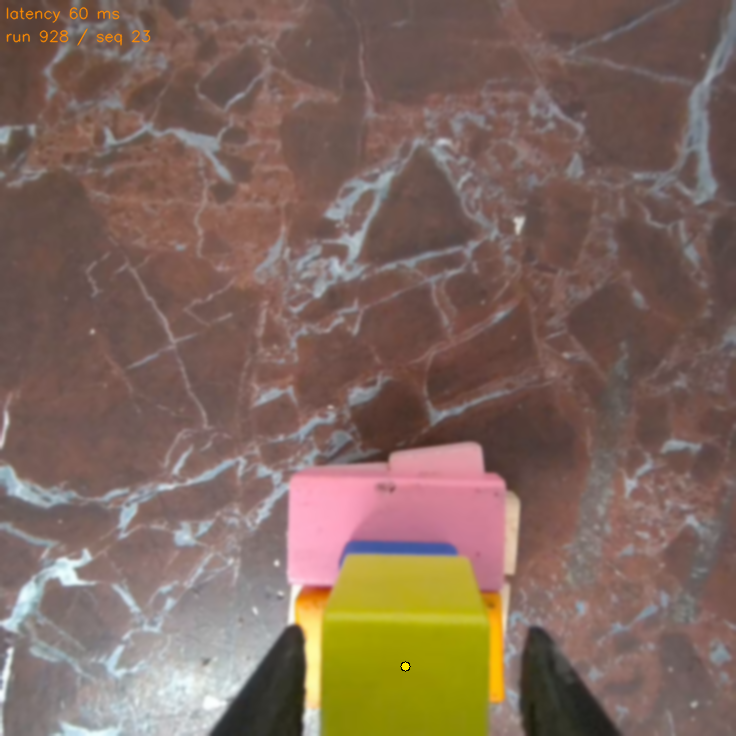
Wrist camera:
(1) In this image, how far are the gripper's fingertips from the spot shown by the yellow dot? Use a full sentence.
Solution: The distance separating the spot shown by the yellow dot from the fingertips is 1.9 centimetres.
